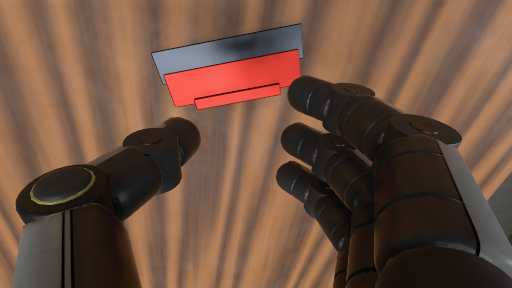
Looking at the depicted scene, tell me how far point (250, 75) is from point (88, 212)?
0.738ft

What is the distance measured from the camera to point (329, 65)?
0.930ft

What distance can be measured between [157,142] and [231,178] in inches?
9.65

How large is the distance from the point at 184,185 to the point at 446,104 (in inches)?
14.41

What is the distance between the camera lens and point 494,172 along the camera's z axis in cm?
38.7

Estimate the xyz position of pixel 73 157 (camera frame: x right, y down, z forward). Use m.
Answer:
(-0.239, 0.018, 0.328)

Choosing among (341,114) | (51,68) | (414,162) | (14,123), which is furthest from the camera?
(14,123)

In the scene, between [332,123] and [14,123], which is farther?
[14,123]

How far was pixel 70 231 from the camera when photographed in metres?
0.075

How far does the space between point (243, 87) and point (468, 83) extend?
0.274 meters

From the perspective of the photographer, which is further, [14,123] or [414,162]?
[14,123]

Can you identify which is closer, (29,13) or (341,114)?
(341,114)

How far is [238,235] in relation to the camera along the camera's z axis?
0.430 metres

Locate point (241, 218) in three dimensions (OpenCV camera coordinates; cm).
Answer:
(-2.4, 12.1, 40.8)

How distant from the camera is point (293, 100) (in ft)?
0.454

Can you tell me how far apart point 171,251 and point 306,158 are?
0.390 m

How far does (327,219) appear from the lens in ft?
0.454

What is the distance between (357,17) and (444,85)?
0.477ft

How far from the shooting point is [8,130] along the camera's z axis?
0.992ft

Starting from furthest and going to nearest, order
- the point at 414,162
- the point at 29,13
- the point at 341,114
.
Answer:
the point at 29,13 > the point at 341,114 > the point at 414,162

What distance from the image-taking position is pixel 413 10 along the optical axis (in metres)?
0.258

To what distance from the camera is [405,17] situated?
0.858ft

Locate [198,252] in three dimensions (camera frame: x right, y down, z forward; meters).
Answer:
(-0.103, 0.194, 0.448)
